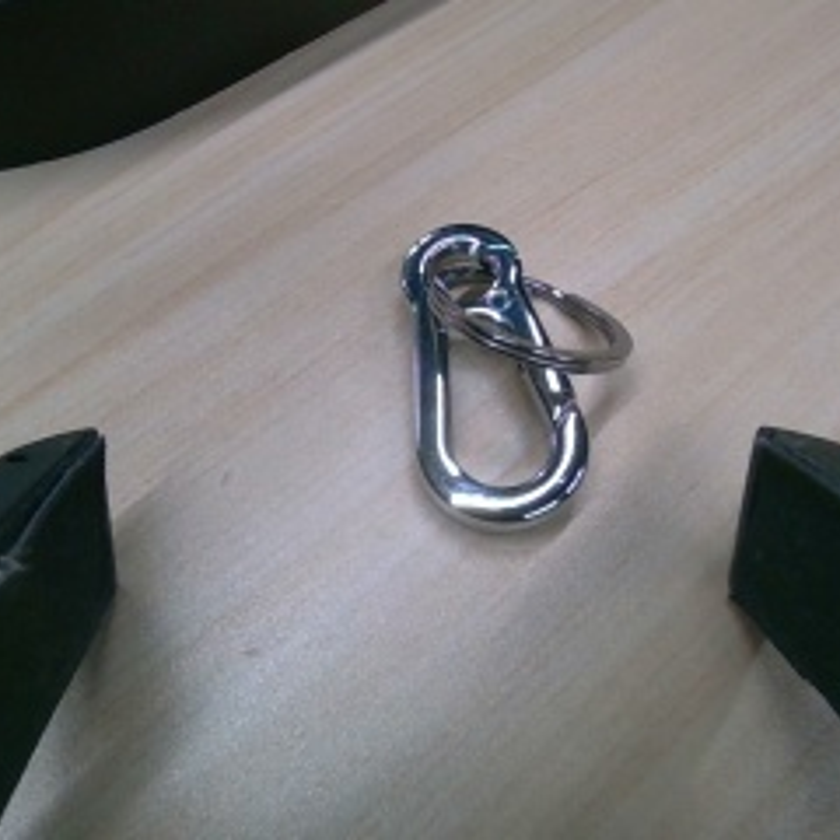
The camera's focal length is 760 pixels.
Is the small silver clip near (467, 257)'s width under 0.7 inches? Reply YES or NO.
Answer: NO
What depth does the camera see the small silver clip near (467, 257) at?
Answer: 4.8 inches
